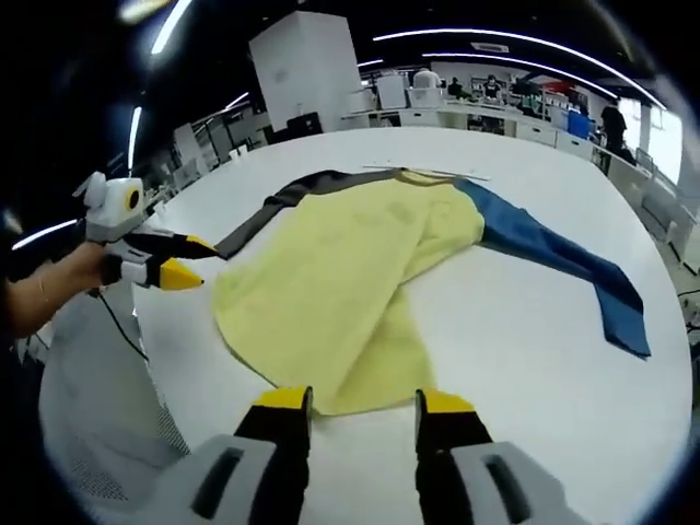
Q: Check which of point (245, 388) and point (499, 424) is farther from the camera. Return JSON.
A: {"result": "point (245, 388)"}
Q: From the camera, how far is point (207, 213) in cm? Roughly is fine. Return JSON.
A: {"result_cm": 56}
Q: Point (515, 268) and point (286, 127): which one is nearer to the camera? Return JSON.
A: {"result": "point (515, 268)"}
